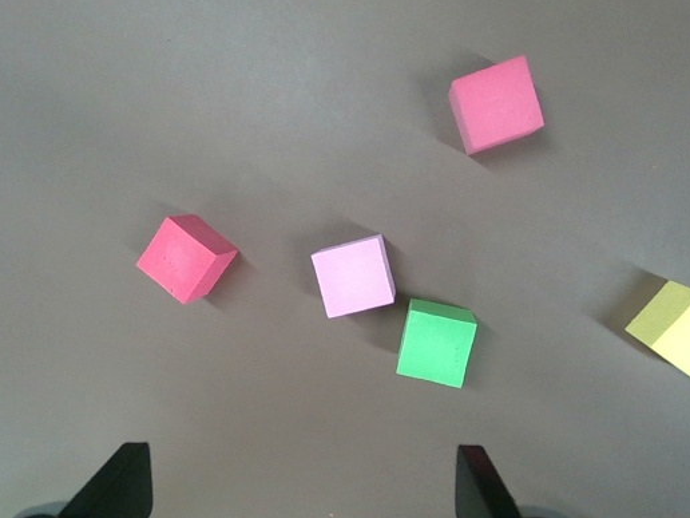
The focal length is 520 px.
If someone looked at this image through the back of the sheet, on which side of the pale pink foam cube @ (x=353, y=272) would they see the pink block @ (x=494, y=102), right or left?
left
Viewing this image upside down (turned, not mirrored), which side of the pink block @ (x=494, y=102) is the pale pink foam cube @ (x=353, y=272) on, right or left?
right
